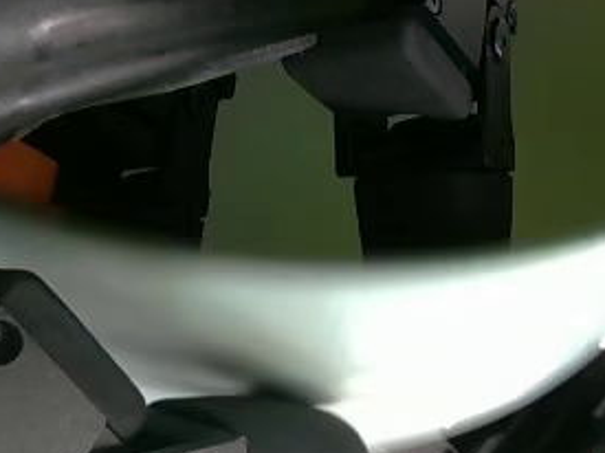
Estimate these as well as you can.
Of the two, the spot at pixel (309, 313) and the spot at pixel (106, 412), the farther is the spot at pixel (309, 313).
The distance separating the spot at pixel (267, 374) and the spot at pixel (282, 359) is roughly 4 millimeters.
The camera is separated from the spot at pixel (282, 359) by 132 millimeters.
In this image, the depth of the spot at pixel (469, 29) is roughly 125 millimeters.
The spot at pixel (465, 190) lies at roughly 135 millimeters from the camera.
The Euclidean distance from the spot at pixel (465, 190) to the spot at pixel (152, 311) measures 51 millimeters.
